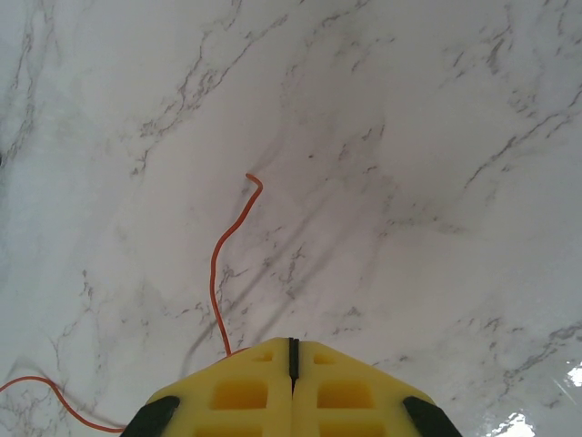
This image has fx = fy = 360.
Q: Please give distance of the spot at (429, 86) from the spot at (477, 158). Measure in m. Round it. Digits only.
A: 0.03
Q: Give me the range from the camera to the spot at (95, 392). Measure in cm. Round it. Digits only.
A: 20
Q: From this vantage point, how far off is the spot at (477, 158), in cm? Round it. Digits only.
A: 11
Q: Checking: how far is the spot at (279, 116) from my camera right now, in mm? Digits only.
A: 139
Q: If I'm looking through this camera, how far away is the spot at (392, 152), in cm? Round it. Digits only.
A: 12
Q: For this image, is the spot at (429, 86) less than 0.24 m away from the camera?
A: yes
